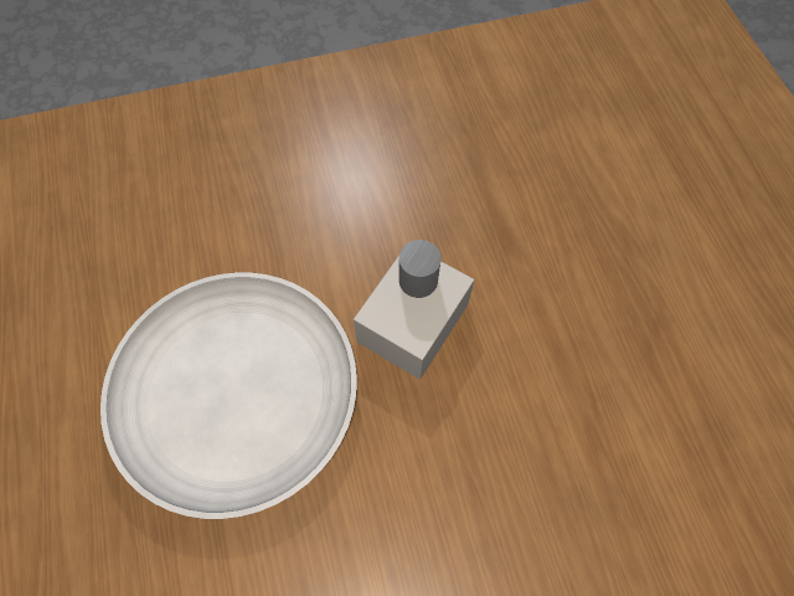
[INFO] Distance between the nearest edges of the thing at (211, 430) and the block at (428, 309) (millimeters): 8
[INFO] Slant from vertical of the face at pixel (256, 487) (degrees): 64
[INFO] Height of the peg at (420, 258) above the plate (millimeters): 38
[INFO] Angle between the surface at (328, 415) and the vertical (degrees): 64
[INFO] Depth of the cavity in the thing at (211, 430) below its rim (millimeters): 20
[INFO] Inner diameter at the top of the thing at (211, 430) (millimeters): 196
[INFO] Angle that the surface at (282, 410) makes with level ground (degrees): 0
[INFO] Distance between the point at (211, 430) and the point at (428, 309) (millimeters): 202
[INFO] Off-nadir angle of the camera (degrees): 25
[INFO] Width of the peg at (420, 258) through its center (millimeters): 33
